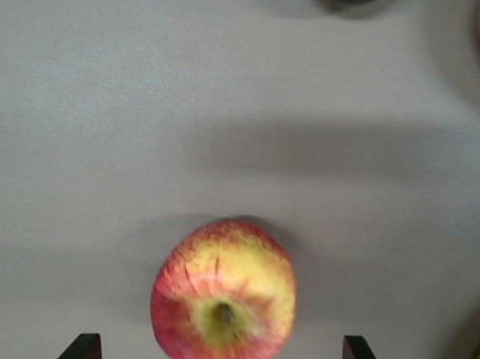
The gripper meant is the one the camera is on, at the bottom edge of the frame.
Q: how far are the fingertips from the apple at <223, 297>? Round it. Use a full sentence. The distance from the fingertips to the apple at <223, 297> is 3 cm.
